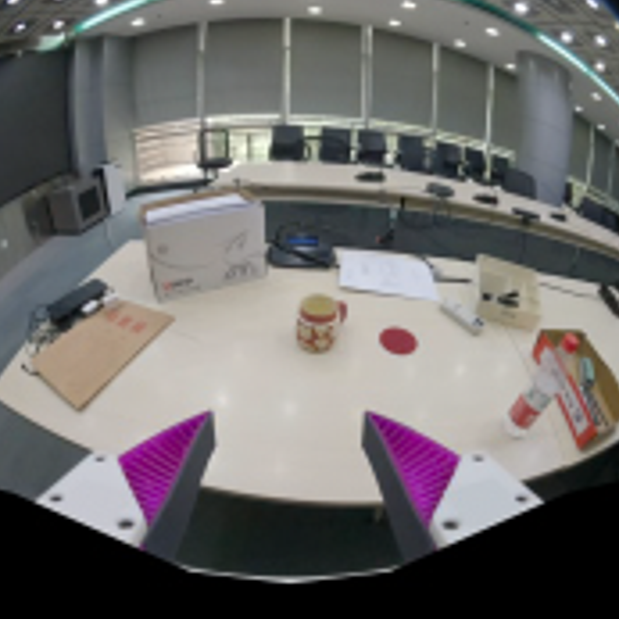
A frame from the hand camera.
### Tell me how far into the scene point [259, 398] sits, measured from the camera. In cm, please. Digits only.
54.5

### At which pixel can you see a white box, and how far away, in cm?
[205, 245], 74.1 cm

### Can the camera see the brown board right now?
Yes.

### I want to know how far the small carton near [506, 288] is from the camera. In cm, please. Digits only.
78.3

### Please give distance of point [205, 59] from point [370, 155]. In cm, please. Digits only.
323.1

